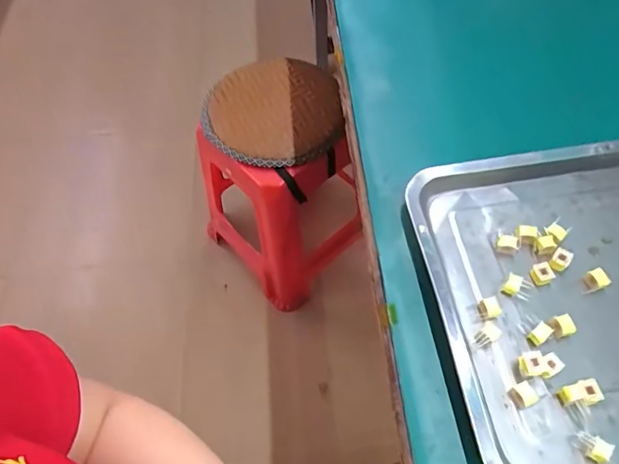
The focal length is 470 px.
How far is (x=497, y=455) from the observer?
0.333 metres

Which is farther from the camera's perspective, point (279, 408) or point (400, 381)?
point (279, 408)

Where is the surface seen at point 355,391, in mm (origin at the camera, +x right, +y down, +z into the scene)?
(103, 358, 1066)

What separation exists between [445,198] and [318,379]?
77.3 centimetres

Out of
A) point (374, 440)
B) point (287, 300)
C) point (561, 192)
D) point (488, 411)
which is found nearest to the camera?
point (488, 411)

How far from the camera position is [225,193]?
4.054 ft

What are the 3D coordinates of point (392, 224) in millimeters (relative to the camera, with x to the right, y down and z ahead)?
(81, -7, 463)

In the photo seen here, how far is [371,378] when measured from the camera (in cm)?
105.0

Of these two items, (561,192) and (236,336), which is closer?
(561,192)

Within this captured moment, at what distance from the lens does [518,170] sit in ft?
1.535

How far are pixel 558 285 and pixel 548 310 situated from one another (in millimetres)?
27

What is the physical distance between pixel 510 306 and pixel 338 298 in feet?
2.455

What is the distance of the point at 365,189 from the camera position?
1.559 ft

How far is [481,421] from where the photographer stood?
34.6 cm

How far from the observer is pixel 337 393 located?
109.5 centimetres

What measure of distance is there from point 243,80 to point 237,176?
19.5 centimetres

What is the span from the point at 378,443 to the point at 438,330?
72.4 centimetres

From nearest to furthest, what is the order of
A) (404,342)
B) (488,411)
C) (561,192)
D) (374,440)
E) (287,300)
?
(488,411)
(404,342)
(561,192)
(374,440)
(287,300)

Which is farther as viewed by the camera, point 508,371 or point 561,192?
point 561,192

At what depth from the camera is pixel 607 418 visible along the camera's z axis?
0.360 m

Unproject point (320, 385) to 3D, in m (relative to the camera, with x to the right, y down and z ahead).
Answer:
(0.025, 0.364, 1.120)

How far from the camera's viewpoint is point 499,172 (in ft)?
1.536

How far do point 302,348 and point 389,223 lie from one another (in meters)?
0.764
